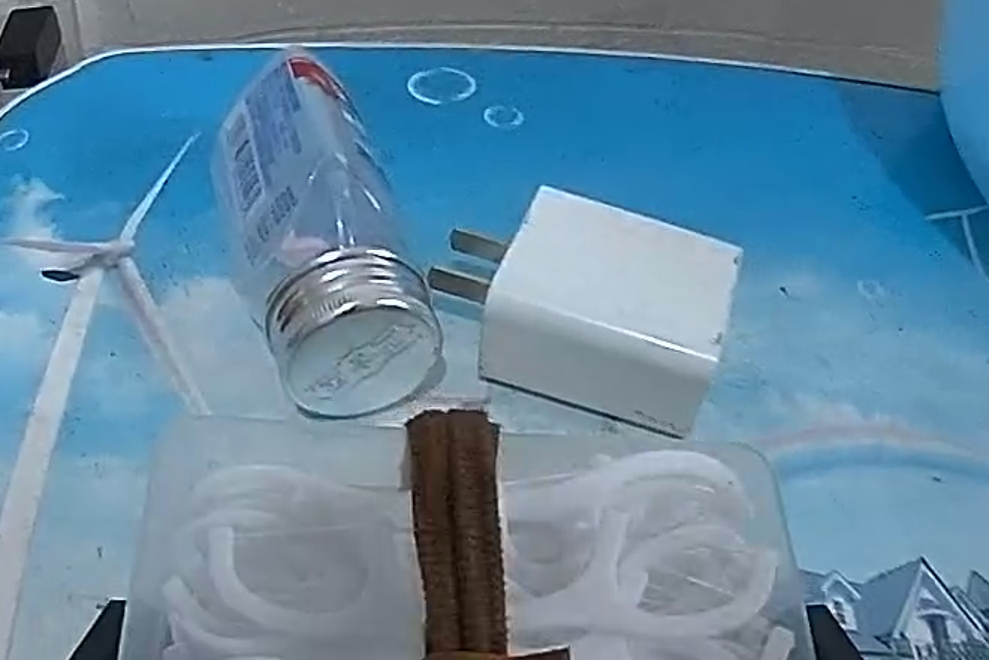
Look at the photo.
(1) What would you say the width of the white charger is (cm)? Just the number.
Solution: 5
